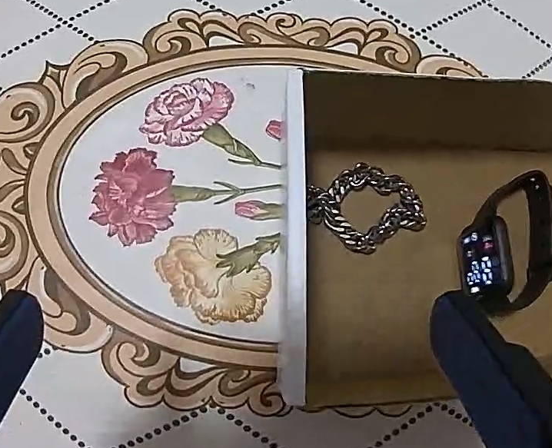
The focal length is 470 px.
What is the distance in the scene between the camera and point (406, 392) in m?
0.17

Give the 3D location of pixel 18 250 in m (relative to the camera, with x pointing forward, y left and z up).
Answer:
(0.214, 0.129, -0.017)

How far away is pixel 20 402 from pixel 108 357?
0.178ft

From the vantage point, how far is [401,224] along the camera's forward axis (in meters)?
0.23

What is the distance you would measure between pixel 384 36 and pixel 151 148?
0.480 feet

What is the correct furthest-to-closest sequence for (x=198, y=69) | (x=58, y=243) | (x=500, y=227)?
(x=198, y=69)
(x=58, y=243)
(x=500, y=227)

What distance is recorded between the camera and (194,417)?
203mm

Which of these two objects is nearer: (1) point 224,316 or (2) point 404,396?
(2) point 404,396

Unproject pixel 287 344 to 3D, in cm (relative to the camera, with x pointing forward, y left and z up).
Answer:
(14.5, -0.4, -3.8)

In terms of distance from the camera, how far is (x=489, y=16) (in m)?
0.26

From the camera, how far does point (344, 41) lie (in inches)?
9.81

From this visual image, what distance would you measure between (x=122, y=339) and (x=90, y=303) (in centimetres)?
2.3

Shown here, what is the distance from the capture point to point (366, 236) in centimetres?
22.4

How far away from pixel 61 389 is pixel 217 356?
0.08 m

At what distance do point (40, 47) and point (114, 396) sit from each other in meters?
0.20

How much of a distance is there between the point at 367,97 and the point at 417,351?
0.395 feet

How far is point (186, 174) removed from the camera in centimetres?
22.8

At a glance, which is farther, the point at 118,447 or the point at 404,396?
the point at 118,447

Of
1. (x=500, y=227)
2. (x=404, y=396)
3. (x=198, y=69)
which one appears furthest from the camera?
(x=198, y=69)

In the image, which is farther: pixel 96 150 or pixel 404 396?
pixel 96 150

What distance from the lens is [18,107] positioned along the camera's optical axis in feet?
0.76

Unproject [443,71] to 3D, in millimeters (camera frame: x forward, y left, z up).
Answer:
(248, -98, 84)

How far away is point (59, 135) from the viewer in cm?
22.8
